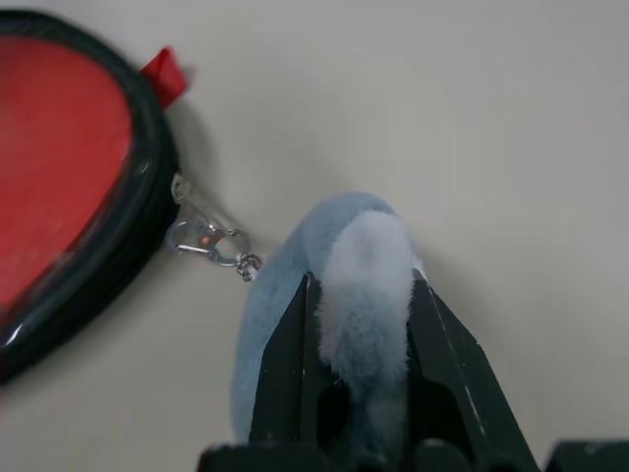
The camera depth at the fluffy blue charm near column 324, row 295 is 2.8 inches.
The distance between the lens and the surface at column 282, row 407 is 2.3 inches.
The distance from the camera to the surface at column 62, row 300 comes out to 5.2 inches.
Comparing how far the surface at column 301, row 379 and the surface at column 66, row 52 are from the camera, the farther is the surface at column 66, row 52.
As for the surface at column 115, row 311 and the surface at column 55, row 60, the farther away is the surface at column 55, row 60.
